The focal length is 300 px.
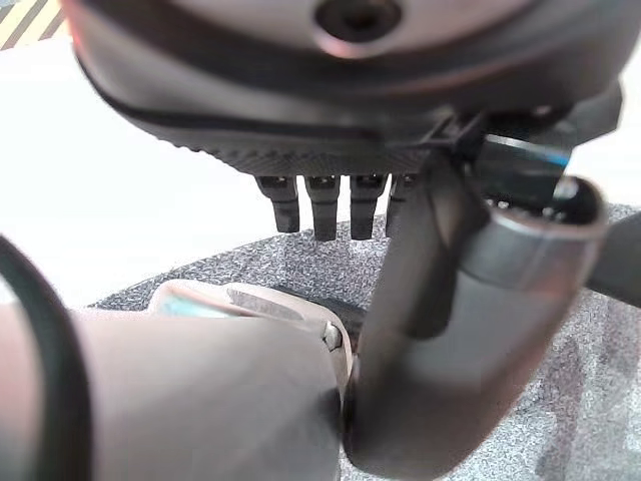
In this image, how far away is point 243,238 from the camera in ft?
1.618

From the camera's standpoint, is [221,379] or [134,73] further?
[221,379]

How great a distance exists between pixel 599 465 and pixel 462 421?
0.672 meters

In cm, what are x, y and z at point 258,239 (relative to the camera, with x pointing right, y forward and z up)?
(-12.6, 49.4, 2.3)

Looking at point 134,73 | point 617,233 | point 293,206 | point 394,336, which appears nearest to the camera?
point 134,73

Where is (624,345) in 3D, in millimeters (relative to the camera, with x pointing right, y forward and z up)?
(501, 524, -158)

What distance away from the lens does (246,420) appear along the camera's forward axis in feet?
0.252

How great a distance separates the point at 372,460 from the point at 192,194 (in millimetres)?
490

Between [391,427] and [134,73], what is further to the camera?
[391,427]

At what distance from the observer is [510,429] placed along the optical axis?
49.0 cm

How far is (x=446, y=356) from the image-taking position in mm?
65

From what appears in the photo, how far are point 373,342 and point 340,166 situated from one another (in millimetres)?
48

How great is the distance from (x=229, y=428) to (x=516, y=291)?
0.227 ft

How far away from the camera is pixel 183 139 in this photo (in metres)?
0.066

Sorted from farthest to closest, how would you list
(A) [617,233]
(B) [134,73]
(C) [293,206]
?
(A) [617,233], (C) [293,206], (B) [134,73]

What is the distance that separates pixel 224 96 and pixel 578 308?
648 millimetres

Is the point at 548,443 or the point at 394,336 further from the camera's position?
the point at 548,443

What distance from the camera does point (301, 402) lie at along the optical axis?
94mm

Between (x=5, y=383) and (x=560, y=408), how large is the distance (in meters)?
0.664

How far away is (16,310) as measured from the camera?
0.066 metres

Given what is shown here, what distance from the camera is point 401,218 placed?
0.070 metres

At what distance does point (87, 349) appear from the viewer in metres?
0.066

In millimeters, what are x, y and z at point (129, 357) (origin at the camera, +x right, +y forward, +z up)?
(-48, 70, -24)
